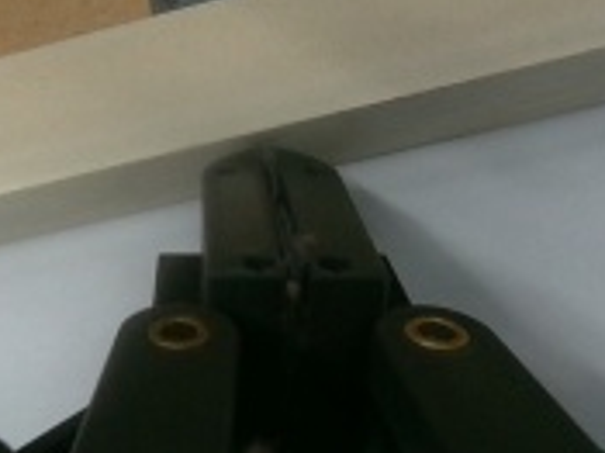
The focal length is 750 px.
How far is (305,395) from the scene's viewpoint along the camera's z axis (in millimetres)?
82

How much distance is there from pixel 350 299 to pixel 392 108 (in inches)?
1.79

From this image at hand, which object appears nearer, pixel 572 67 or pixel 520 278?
pixel 572 67

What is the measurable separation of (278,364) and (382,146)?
2.34 inches

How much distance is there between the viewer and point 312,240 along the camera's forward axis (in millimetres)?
83

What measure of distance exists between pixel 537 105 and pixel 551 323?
0.04 meters

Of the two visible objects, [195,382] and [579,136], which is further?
[579,136]

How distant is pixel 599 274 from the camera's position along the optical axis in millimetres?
140

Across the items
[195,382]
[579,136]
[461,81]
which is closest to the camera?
[195,382]

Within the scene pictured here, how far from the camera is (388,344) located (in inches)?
2.88

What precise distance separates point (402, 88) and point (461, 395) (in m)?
0.06

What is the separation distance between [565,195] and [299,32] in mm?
54

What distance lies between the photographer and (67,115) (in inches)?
4.89

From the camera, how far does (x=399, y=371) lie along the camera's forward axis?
69mm

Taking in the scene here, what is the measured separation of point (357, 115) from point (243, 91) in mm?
18

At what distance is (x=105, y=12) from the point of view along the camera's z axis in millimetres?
156

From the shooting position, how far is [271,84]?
0.382 ft

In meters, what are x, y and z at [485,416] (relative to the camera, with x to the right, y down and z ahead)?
(0.014, 0.015, 0.064)

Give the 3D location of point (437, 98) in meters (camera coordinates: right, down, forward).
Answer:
(0.020, -0.019, 0.115)

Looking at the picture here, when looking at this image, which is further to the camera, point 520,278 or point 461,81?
point 520,278

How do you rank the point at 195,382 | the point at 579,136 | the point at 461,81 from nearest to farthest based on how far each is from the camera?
the point at 195,382 < the point at 461,81 < the point at 579,136

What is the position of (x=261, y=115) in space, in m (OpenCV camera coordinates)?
(-0.006, -0.017, 0.113)

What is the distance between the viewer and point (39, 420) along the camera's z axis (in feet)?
0.44
